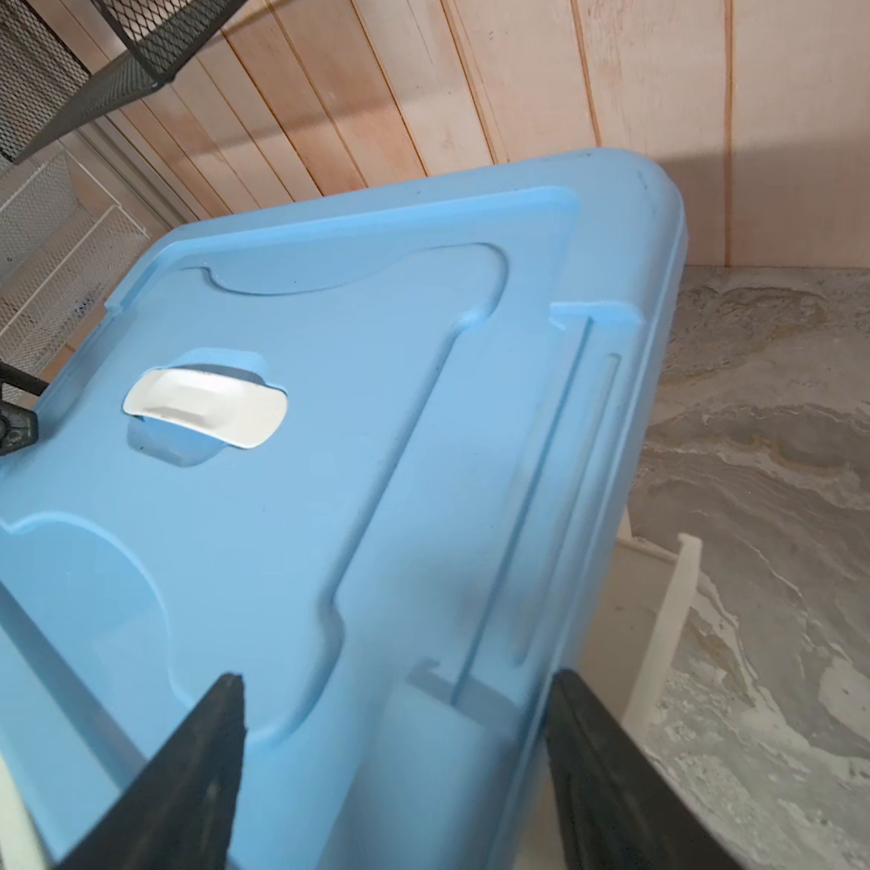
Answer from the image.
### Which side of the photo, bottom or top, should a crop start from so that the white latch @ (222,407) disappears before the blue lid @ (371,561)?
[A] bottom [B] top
B

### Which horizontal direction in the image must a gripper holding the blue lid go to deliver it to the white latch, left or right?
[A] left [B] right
A

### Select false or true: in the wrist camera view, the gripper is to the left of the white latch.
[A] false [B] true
A

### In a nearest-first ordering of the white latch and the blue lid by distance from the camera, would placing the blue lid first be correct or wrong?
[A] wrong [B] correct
B

